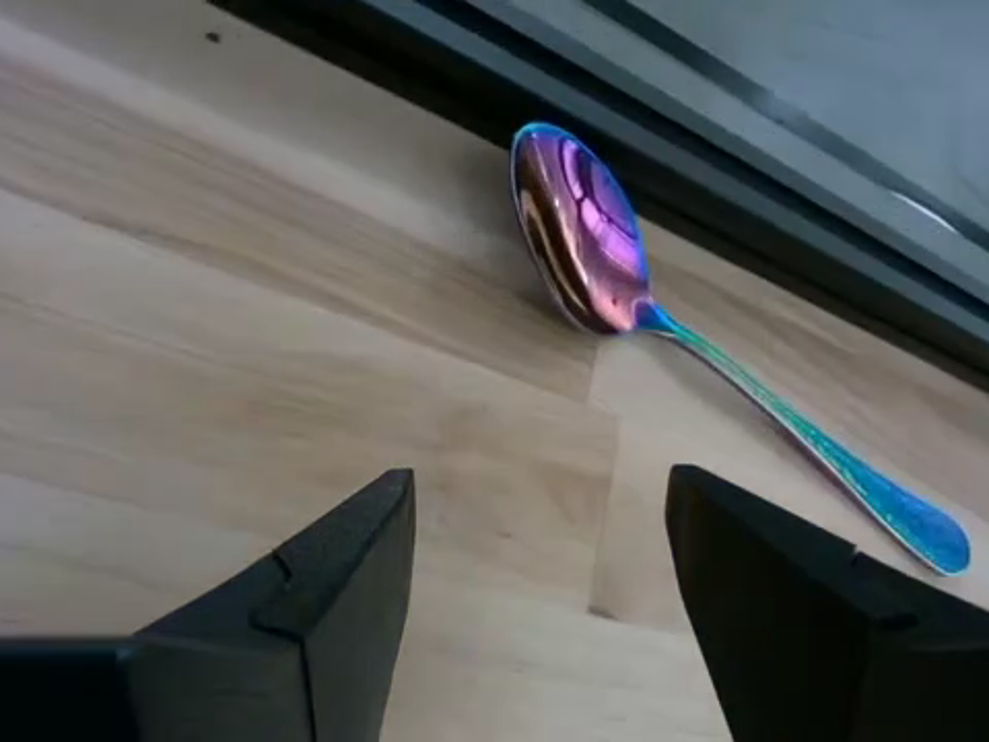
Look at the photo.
| alignment offset from the tool axis to the rainbow-coloured spoon seen at <582, 207> | 0.4in right, 1.6in up. |
| gripper advance needed to reach the rainbow-coloured spoon seen at <582, 207> | 1.7in. |
